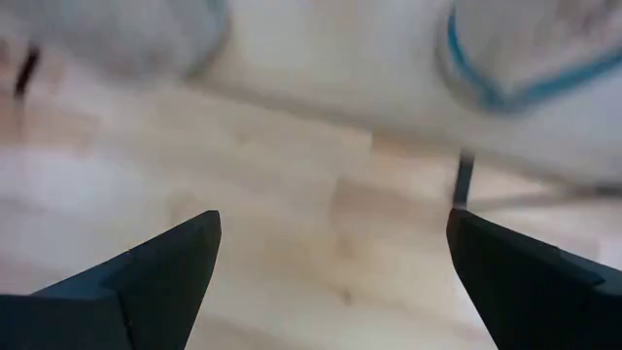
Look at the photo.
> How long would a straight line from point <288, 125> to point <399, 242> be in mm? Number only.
136
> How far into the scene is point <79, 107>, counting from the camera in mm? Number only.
282
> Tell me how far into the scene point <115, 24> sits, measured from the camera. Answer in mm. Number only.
294
